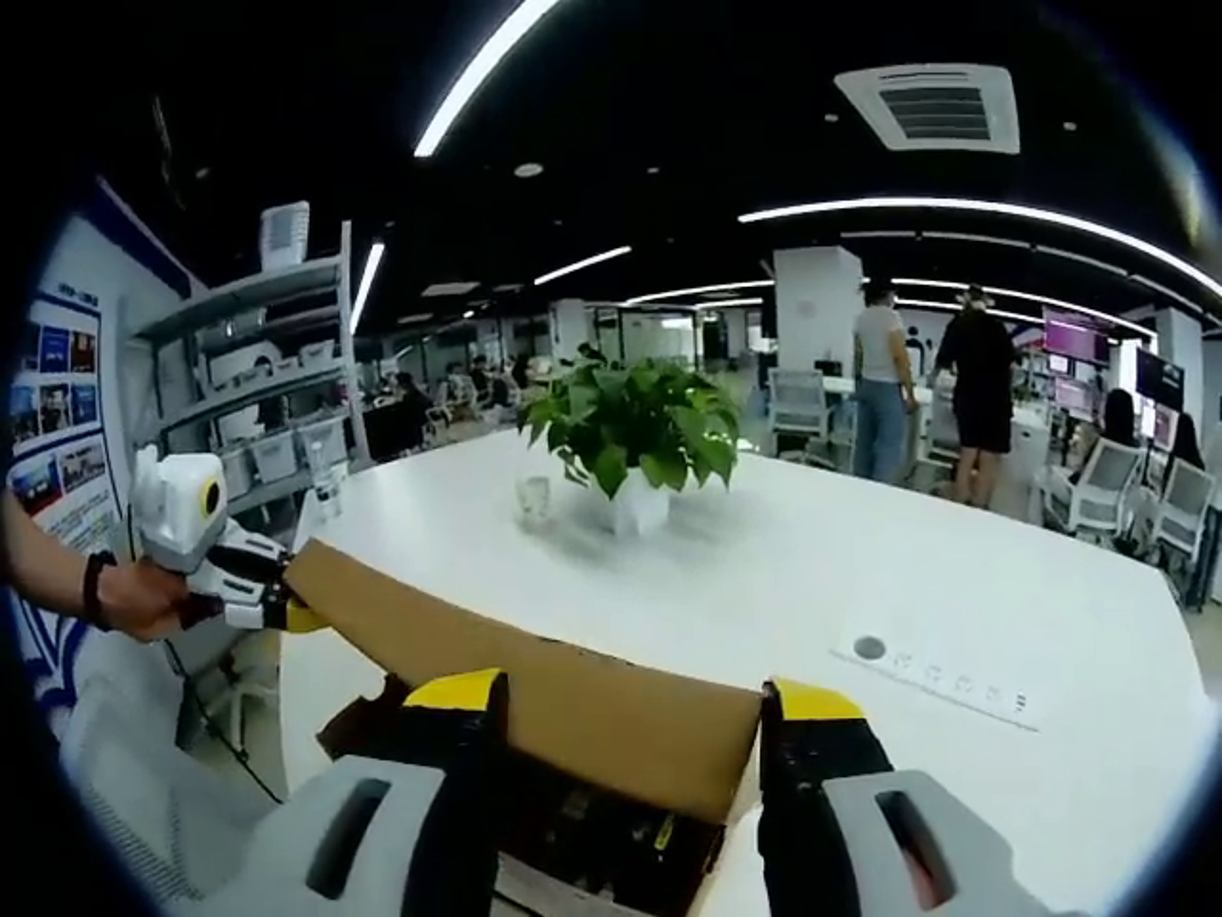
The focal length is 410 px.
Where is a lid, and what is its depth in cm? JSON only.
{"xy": [554, 698], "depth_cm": 10.7}
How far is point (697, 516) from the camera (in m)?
0.766
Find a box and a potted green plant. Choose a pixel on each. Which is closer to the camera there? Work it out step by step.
Box: at (363, 725), depth ≈ 23.8 cm
Potted green plant: at (631, 411), depth ≈ 58.9 cm
Depths: 23.8 < 58.9
Closer to the camera: box
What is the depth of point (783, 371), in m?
3.004
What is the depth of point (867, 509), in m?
0.729
